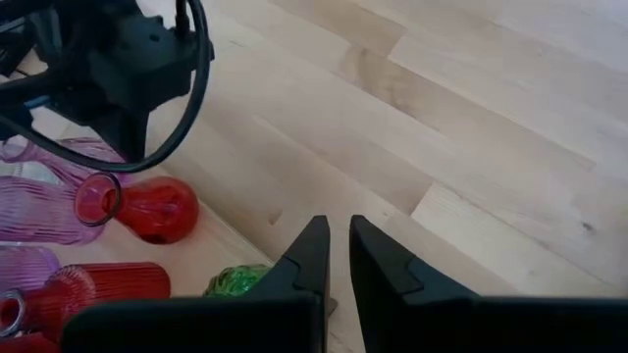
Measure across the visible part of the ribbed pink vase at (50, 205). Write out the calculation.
Actual size ≈ 6.0 cm
Edges: (49, 242), (52, 184)
Size in the image = √((52 - 49)² + (242 - 184)²) = 58 px
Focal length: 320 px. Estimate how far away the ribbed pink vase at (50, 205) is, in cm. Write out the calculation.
Depth = focal length × actual size / size in the image = 320 × 6.0 / 58 = 33.1 cm
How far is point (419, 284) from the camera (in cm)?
6.1
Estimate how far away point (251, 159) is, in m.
0.386
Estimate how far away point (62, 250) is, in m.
0.366
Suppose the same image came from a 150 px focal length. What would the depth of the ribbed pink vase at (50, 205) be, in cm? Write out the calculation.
Depth = focal length × actual size / size in the image = 150 × 6.0 / 58 = 15.5 cm
